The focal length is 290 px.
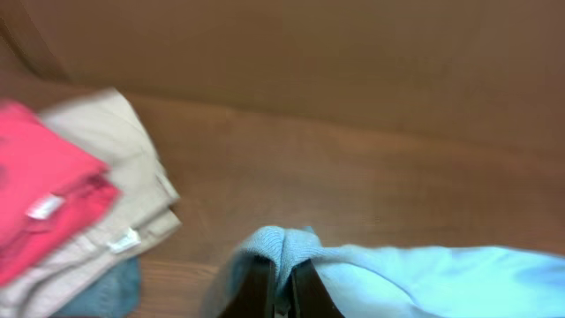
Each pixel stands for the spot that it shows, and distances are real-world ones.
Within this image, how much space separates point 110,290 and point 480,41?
75.5 cm

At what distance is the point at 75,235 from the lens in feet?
1.221

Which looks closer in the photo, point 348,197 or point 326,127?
point 348,197

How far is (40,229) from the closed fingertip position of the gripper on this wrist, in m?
0.381

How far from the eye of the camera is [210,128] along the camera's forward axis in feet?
2.121

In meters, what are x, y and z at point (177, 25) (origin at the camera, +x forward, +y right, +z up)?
(0.537, -0.201, 0.254)

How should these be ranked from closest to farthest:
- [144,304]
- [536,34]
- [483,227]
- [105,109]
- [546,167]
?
1. [144,304]
2. [105,109]
3. [536,34]
4. [483,227]
5. [546,167]

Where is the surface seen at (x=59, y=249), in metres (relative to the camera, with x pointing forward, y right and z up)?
(0.360, -0.284, -0.114)

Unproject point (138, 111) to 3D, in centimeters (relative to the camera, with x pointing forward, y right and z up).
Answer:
(63.6, -32.4, 10.7)

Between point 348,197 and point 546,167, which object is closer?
point 348,197

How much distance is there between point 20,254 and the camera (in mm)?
327

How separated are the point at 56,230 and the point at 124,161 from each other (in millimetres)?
135

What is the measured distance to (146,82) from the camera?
0.657 metres

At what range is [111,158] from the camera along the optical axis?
0.445m

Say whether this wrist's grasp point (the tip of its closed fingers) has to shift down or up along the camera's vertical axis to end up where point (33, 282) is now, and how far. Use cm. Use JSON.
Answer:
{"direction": "down", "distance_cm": 11.1}

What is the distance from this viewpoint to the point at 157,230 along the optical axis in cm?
47.8

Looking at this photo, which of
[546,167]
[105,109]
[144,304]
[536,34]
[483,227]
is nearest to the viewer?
[144,304]

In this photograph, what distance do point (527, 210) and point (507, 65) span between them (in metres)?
0.357

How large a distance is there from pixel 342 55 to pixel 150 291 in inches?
21.48

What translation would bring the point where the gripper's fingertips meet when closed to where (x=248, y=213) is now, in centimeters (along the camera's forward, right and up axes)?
(45.5, -6.7, -6.9)

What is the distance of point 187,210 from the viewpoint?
531mm

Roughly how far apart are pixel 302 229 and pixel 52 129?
0.448 meters

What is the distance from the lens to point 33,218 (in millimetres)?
331

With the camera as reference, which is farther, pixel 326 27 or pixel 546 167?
pixel 546 167

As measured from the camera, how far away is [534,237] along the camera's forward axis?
644 mm

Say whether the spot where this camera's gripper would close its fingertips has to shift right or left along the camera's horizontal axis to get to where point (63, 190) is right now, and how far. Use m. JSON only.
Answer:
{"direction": "left", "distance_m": 0.274}

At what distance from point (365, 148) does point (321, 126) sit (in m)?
0.120
